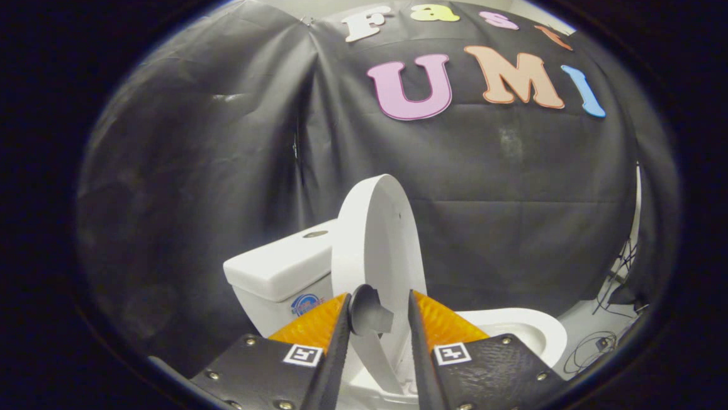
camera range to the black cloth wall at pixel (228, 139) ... 51 cm
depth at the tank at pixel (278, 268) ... 19 cm
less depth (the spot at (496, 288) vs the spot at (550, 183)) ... The spot at (550, 183)
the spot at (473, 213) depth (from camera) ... 65 cm
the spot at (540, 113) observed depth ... 46 cm
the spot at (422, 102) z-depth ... 67 cm
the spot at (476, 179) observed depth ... 63 cm
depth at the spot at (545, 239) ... 53 cm
